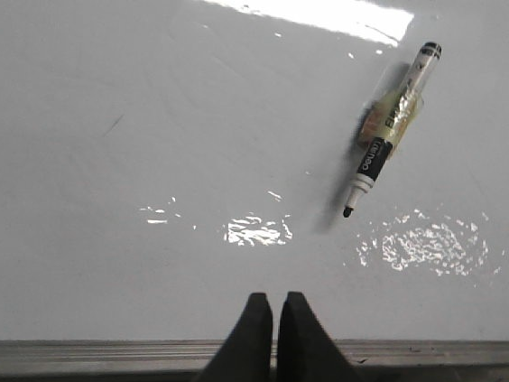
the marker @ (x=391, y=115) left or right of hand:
Right.
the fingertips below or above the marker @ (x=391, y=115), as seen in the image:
Below.
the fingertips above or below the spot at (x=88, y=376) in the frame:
Above.
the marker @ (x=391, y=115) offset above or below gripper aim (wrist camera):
Up: 0.8 inches.
